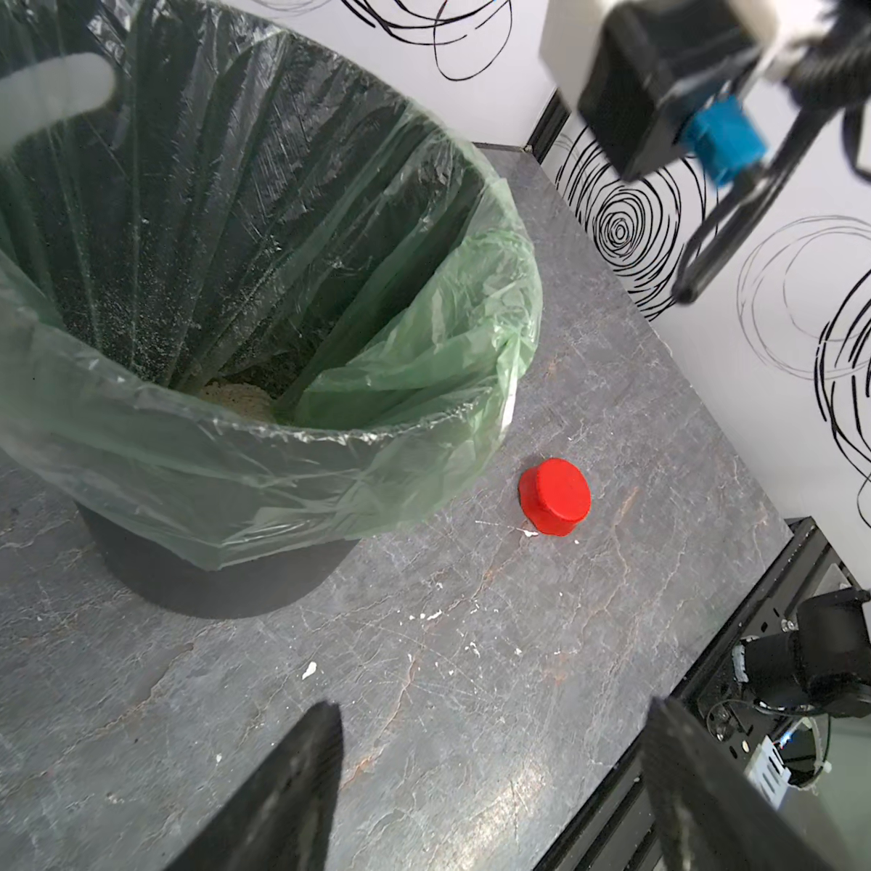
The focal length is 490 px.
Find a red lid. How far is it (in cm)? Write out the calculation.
Location: (557, 500)
Edges: (524, 513), (587, 482)
Apparent size = √((587 - 524)² + (513 - 482)²) = 70 px
Physical size ≈ 7.2 cm
Depth = focal length · physical size / apparent size = 490 · 7.2 / 70 = 50.4 cm
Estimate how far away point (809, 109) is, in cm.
12.0
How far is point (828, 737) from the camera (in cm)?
51.9
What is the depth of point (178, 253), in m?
0.247
